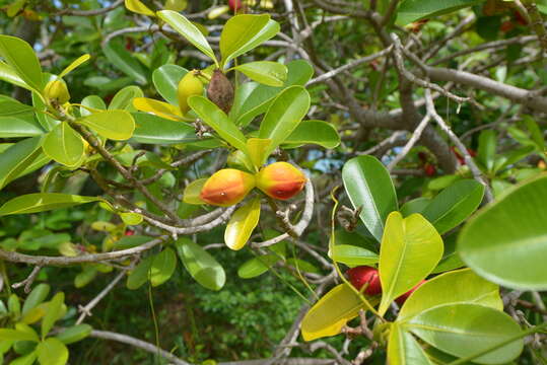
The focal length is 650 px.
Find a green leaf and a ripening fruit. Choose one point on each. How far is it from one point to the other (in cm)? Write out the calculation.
Green leaf: pixel (452, 293), depth: about 45.8 cm
Ripening fruit: pixel (226, 188), depth: about 50.2 cm
Difference across the image: about 17.9 cm
Depth difference = 50.2 - 45.8 = 4.4 cm
Total distance = sqrt(difference across the image^2 + depth difference^2) = sqrt(17.9^2 + 4.4^2) = 18.4 cm
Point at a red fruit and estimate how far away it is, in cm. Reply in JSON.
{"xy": [364, 279], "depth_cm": 52.1}
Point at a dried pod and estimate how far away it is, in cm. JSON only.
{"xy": [220, 91], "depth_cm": 56.1}
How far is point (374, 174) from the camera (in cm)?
59.2
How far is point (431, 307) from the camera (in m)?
0.449
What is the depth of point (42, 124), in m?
0.580
